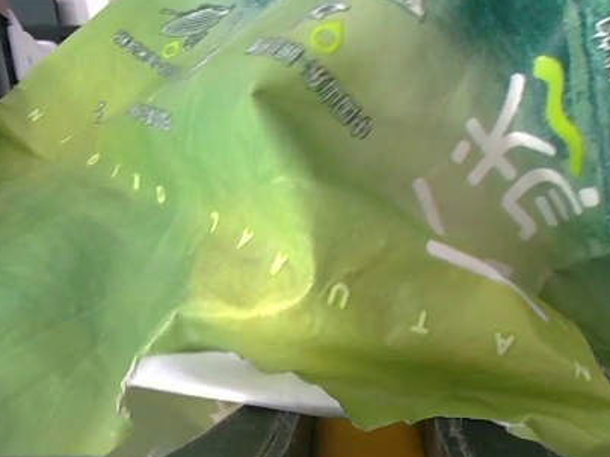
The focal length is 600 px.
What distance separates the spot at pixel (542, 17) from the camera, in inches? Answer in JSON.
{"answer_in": 4.1}
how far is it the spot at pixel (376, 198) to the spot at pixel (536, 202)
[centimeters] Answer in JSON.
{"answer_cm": 2.8}
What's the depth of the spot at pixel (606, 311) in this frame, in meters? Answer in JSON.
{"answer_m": 0.101}
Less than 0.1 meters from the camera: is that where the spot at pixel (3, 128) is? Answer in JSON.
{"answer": false}
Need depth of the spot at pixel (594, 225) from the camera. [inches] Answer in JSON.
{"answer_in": 3.8}
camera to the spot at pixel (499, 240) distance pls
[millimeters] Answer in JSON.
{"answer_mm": 97}
